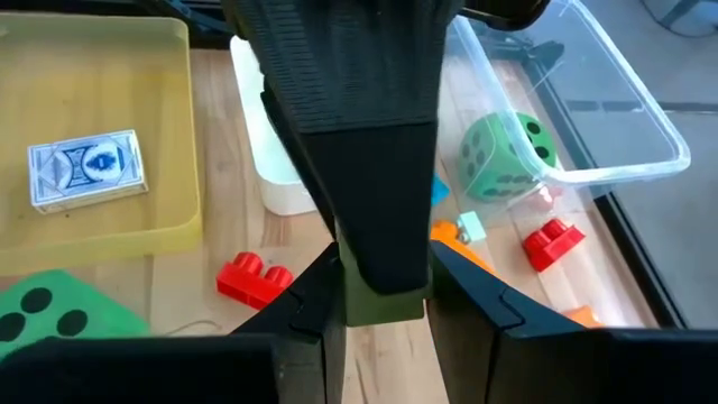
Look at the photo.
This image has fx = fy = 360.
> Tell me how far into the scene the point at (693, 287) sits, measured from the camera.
around 157.2 centimeters
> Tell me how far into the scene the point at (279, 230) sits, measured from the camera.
around 37.9 centimeters
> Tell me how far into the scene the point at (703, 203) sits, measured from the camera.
around 182.3 centimeters
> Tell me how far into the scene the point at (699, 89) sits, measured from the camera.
around 229.6 centimeters
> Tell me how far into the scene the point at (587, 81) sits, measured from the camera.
around 45.1 centimeters
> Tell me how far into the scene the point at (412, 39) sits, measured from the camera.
around 6.7 centimeters
